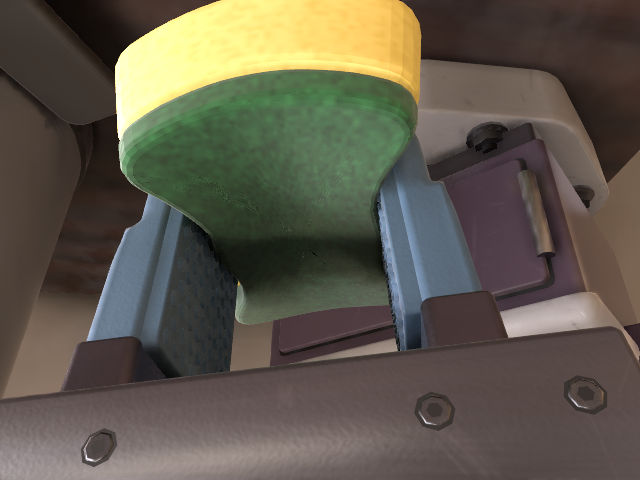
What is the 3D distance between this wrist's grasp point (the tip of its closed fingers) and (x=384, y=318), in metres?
0.171

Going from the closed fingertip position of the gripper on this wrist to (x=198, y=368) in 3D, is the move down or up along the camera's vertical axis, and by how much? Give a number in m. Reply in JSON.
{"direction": "down", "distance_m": 0.036}

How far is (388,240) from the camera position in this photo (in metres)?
0.095

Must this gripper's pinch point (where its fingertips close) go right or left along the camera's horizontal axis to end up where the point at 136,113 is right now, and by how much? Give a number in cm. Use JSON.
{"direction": "left", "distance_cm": 2.7}

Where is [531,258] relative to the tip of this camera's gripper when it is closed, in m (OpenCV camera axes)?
(0.110, 0.020, 0.114)

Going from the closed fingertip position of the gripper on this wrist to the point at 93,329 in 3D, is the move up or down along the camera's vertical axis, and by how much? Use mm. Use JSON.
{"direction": "down", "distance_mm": 26}

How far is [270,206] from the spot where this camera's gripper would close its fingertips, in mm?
23

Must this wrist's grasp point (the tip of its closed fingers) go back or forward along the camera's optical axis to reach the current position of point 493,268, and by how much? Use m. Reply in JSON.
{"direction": "forward", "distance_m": 0.125}

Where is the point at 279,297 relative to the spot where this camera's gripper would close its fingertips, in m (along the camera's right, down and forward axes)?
(-0.006, 0.028, 0.019)

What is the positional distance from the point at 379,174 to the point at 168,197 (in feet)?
0.133

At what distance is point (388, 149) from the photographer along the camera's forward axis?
8.9 centimetres

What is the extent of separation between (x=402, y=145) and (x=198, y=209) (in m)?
0.042

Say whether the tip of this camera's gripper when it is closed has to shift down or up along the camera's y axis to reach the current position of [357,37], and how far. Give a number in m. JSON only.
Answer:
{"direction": "up", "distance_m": 0.026}

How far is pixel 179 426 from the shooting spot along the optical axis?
65 millimetres

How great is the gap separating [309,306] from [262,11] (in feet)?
0.313

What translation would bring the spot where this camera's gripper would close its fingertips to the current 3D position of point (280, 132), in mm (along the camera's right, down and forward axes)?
(-1, -9, -42)

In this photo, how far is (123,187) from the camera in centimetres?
43.4

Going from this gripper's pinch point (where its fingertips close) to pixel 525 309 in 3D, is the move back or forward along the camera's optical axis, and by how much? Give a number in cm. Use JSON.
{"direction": "forward", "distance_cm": 10.5}

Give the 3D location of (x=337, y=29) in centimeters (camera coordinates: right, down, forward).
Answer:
(0.3, -3.8, 9.1)

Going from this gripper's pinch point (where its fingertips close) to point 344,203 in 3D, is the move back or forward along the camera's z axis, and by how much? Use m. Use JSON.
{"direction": "back", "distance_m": 0.026}
